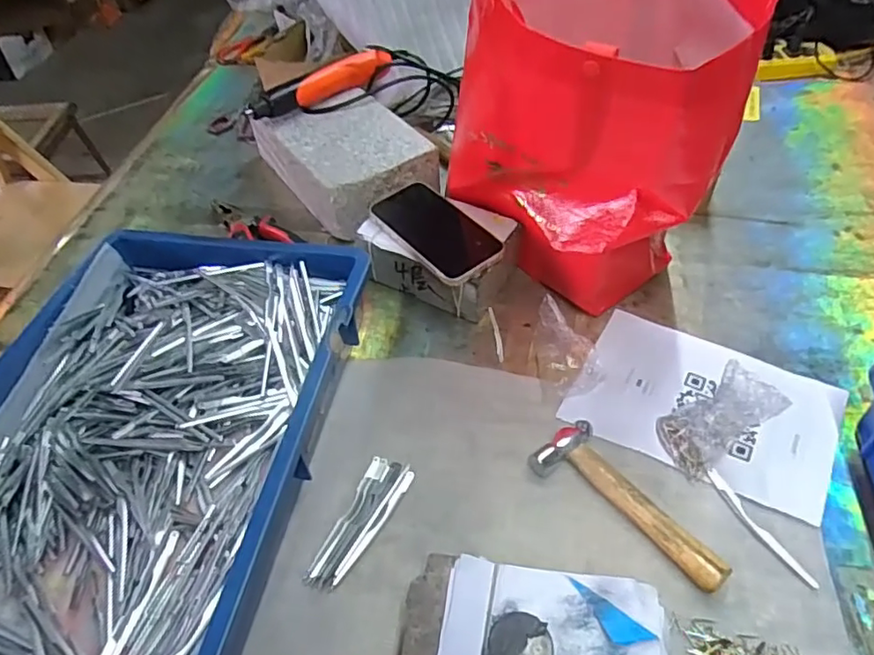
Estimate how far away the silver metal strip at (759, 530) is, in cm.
44.6
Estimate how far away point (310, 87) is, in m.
0.719
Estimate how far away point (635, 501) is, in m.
0.447
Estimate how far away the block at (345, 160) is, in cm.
73.1
